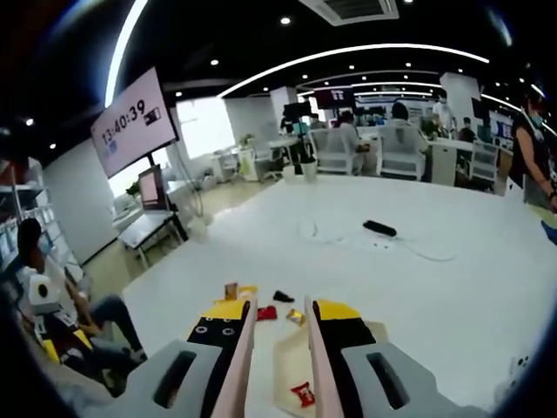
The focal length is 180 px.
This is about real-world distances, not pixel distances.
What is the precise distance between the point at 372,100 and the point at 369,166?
14.678 ft

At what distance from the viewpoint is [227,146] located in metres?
5.035

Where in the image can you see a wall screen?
(135, 120)

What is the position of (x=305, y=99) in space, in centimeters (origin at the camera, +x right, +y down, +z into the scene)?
(84.0, -405.6, 546.7)

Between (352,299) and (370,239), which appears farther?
(370,239)

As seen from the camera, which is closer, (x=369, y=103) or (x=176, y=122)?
(x=176, y=122)

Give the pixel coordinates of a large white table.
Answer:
[435,287]

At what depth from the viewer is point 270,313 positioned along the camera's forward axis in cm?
35.4

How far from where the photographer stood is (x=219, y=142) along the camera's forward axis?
15.964 ft

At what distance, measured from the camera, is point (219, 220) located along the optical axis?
32.84 inches

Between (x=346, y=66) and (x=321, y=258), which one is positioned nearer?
(x=321, y=258)

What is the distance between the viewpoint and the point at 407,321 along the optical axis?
0.252m

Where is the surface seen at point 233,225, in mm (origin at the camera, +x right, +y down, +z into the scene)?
(-203, 41, 761)

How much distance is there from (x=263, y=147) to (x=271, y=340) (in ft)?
12.568

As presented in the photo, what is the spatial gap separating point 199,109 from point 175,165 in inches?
69.41

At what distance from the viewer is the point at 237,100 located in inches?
193.94

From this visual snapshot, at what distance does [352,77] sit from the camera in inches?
176.44

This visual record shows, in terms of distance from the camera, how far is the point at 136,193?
6.521 feet

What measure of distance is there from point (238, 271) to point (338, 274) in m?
0.276
